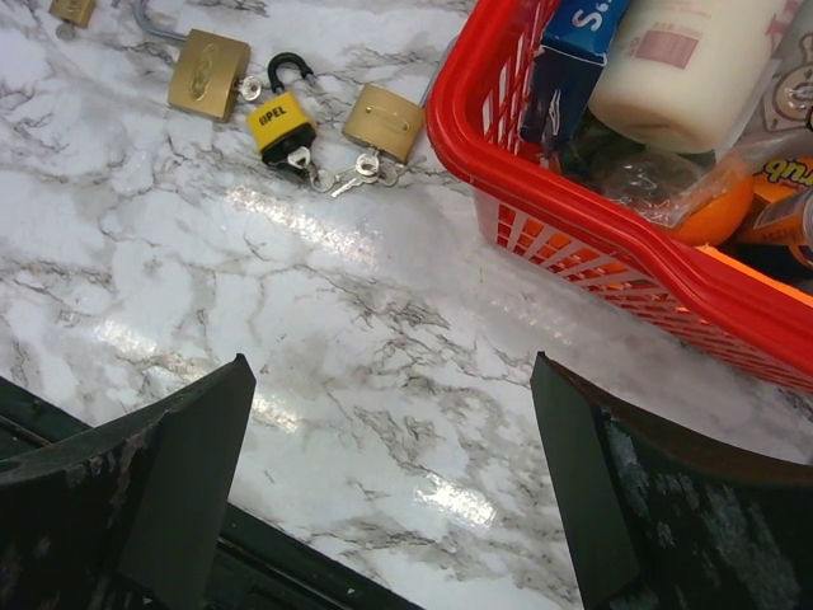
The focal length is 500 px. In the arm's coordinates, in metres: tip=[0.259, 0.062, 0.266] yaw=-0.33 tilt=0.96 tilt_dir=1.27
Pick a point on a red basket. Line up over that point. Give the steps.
Red basket: at (559, 191)
Going straight down, the gripper lands at: (416, 361)
Gap right in the image: about 0.055 m
Gap up in the image: about 0.059 m
Image right, in the arm's axes = (cos(yaw), sin(yaw)) = (cos(-0.33), sin(-0.33)) = (0.946, -0.324)
Image up, in the arm's axes = (-sin(yaw), cos(yaw)) = (0.324, 0.946)
Move = gap right * image right + gap up * image up = 0.055 * (0.946, -0.324) + 0.059 * (0.324, 0.946) = (0.071, 0.038) m
Goal = tip + move = (0.259, 0.062) + (0.071, 0.038) = (0.330, 0.100) m
Length of the move = sqrt(0.071^2 + 0.038^2) = 0.081 m
Lined up before moving (within 0.02 m)? 0.081 >= 0.02, so no
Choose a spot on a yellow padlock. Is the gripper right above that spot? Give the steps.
Yellow padlock: at (282, 123)
Going straight down, the gripper lands at: (416, 361)
Gap right in the image: about -0.101 m
Gap up in the image: about 0.186 m
Image right, in the arm's axes = (cos(yaw), sin(yaw)) = (cos(-0.33), sin(-0.33)) = (0.946, -0.324)
Image up, in the arm's axes = (-sin(yaw), cos(yaw)) = (0.324, 0.946)
Move = gap right * image right + gap up * image up = -0.101 * (0.946, -0.324) + 0.186 * (0.324, 0.946) = (-0.035, 0.209) m
Goal = tip + move = (0.259, 0.062) + (-0.035, 0.209) = (0.224, 0.271) m
Length of the move = sqrt((-0.035)^2 + 0.209^2) = 0.212 m
Lined up (within 0.02 m)? 0.212 >= 0.02, so no
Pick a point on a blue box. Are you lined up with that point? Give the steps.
Blue box: at (572, 65)
Going straight down, the gripper lands at: (416, 361)
Gap right in the image: about 0.082 m
Gap up in the image: about 0.141 m
Image right, in the arm's axes = (cos(yaw), sin(yaw)) = (cos(-0.33), sin(-0.33)) = (0.946, -0.324)
Image up, in the arm's axes = (-sin(yaw), cos(yaw)) = (0.324, 0.946)
Move = gap right * image right + gap up * image up = 0.082 * (0.946, -0.324) + 0.141 * (0.324, 0.946) = (0.123, 0.107) m
Goal = tip + move = (0.259, 0.062) + (0.123, 0.107) = (0.382, 0.169) m
Length of the move = sqrt(0.123^2 + 0.107^2) = 0.163 m
Lined up (within 0.02 m)? 0.163 >= 0.02, so no
